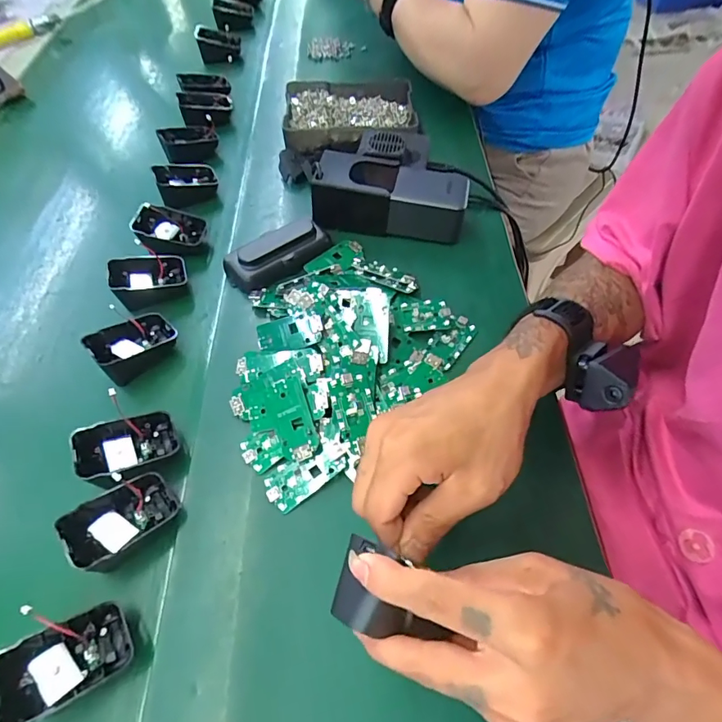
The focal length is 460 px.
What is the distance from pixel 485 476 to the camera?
0.798ft

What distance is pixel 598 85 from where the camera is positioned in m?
0.677

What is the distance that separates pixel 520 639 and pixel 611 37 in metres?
0.778

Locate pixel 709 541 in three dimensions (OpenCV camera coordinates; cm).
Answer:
(25.0, 13.0, 32.9)

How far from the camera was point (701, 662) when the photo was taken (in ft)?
0.679

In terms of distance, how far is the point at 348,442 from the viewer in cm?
34.7

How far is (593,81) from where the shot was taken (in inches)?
26.36

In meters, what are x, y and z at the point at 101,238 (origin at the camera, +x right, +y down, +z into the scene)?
(-0.301, -0.142, 0.529)

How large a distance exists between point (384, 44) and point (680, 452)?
765 millimetres

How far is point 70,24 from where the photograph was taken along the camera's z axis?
839 millimetres

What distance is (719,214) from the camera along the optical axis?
274 mm

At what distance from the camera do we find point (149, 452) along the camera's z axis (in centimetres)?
35.6

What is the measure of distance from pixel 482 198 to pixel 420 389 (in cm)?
27.2

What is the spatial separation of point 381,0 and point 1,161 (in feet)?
1.985

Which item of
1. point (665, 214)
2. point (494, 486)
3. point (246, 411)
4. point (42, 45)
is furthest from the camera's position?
point (42, 45)

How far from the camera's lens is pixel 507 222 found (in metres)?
0.543

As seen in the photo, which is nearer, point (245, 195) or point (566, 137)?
point (245, 195)

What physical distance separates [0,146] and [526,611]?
0.902 metres

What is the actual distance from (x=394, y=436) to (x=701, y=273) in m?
0.240

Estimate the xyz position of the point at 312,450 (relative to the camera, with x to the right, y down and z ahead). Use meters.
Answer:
(-0.036, 0.067, 0.341)

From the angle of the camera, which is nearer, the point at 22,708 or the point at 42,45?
the point at 22,708

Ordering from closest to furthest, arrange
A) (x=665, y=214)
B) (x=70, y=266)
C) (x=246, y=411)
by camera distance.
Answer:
(x=665, y=214)
(x=246, y=411)
(x=70, y=266)

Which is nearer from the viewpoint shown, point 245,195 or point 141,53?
point 245,195
